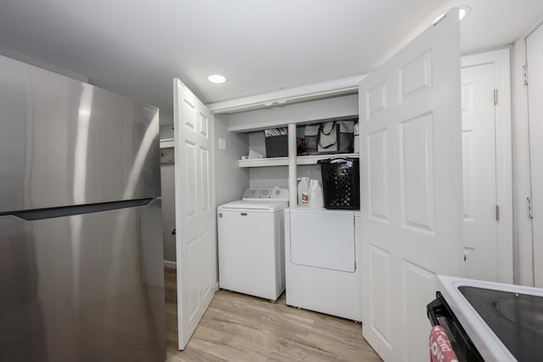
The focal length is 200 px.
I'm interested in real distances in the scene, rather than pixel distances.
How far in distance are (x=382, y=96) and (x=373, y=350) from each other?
184 centimetres

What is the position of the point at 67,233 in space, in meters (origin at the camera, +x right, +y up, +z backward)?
(-0.88, -0.23, -0.87)

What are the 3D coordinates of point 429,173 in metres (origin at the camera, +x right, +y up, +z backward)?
(0.82, 0.04, -1.04)

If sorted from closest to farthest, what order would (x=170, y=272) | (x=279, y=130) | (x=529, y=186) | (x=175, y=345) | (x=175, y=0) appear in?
(x=175, y=0) → (x=529, y=186) → (x=175, y=345) → (x=279, y=130) → (x=170, y=272)

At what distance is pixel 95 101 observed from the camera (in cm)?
98

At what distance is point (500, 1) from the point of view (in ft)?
3.29

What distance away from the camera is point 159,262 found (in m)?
1.32

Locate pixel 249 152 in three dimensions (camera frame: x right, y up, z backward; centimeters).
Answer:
(-33, 42, -295)

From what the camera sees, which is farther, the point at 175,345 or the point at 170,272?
the point at 170,272

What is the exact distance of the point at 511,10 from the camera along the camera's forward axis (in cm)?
106

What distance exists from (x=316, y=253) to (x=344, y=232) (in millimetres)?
342

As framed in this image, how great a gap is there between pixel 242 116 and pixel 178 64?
1.07 metres

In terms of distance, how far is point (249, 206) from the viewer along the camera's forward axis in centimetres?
220

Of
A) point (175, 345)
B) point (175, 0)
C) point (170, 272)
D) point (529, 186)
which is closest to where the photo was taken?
point (175, 0)

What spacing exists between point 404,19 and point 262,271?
2.27 m

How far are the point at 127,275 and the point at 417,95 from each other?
186cm

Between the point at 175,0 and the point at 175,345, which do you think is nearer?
the point at 175,0

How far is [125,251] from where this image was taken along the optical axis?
3.59 ft

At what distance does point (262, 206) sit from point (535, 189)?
6.44 feet

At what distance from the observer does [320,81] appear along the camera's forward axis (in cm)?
187

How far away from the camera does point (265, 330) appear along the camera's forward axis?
68.2 inches

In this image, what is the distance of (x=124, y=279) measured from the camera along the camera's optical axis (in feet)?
3.57
